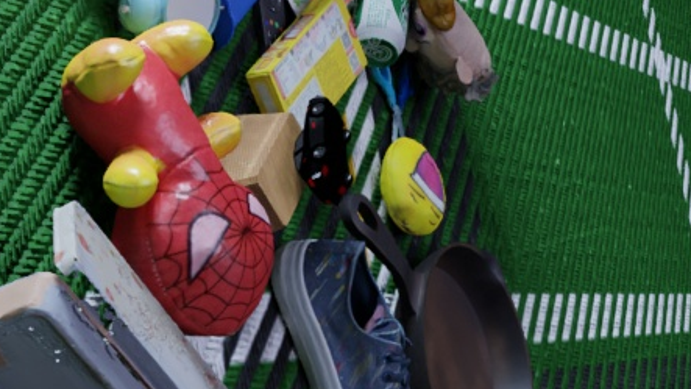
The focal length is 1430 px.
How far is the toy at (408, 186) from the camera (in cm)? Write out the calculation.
Opposite edges: (401, 137), (422, 236)
Real size: about 9.6 cm
Apparent size = sqrt((422 - 401)^2 + (236 - 137)^2) = 101 px
Distance from the camera = focal length * real size / apparent size = 1430 * 9.6 / 101 = 135.9 cm
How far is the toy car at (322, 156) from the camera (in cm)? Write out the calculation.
Opposite edges: (318, 95), (328, 204)
Real size: about 8.4 cm
Apparent size = sqrt((328 - 318)^2 + (204 - 95)^2) = 109 px
Distance from the camera = focal length * real size / apparent size = 1430 * 8.4 / 109 = 110.2 cm
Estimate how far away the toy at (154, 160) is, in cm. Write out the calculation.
Opposite edges: (126, 38), (226, 337)
Real size: about 21.5 cm
Apparent size = sqrt((226 - 126)^2 + (337 - 38)^2) = 315 px
Distance from the camera = focal length * real size / apparent size = 1430 * 21.5 / 315 = 97.6 cm
